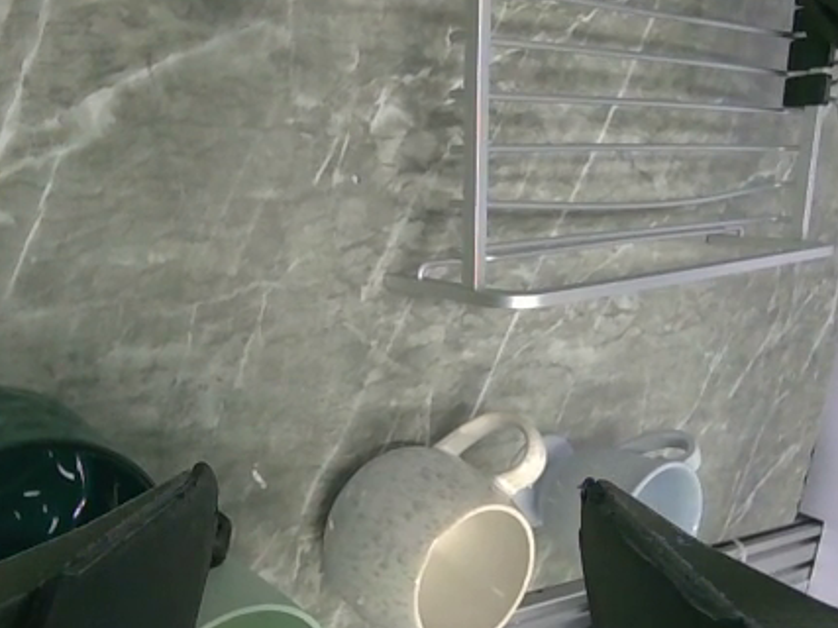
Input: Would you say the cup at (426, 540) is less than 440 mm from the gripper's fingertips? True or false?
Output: True
